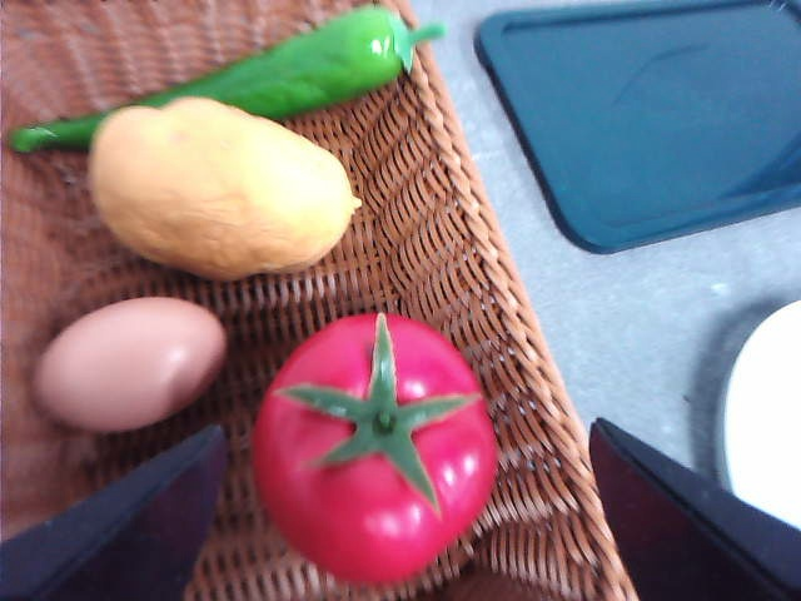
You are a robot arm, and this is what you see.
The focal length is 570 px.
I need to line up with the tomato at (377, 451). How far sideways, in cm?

left 1.0cm

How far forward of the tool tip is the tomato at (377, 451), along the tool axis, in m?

0.030m

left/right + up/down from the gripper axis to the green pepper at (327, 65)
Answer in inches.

left 1.4in, up 3.1in

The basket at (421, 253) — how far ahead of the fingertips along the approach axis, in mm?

129mm

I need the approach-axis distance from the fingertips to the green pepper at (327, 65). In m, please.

0.148m

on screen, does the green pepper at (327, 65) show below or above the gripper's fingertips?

above

